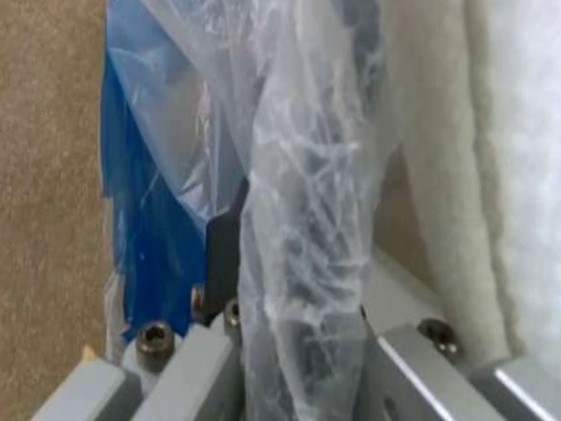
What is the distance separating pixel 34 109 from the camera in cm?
40.1

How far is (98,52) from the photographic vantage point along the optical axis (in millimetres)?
442

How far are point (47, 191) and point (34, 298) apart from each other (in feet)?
0.256

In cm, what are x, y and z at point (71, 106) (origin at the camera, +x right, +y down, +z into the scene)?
(-21.4, -8.0, 41.7)

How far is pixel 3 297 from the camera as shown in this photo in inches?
13.88

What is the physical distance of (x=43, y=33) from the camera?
422 millimetres

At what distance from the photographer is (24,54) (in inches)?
16.08

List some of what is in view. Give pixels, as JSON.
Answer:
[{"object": "crinkled plastic liner", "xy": [294, 180]}]

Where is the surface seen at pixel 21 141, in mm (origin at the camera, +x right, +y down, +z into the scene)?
(-251, -51, 389)

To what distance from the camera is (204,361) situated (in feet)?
0.273

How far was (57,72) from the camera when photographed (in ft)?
1.376

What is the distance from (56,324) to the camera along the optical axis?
1.204 ft
